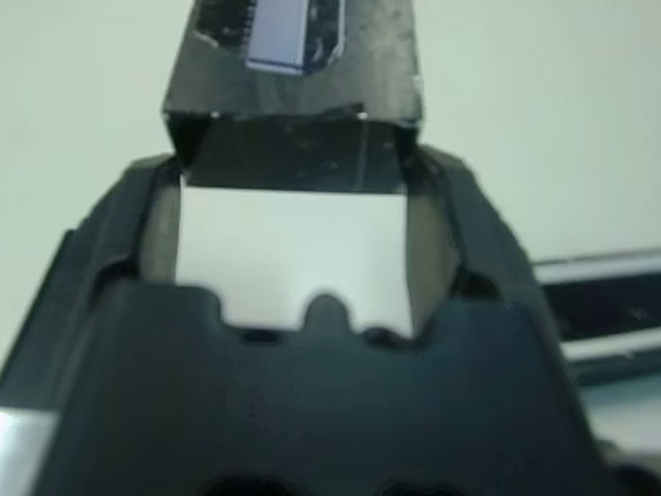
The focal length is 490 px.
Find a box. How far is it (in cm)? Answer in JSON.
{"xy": [292, 93], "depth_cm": 10.4}
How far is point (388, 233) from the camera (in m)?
0.272
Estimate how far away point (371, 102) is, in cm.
10.2
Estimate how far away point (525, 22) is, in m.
0.526
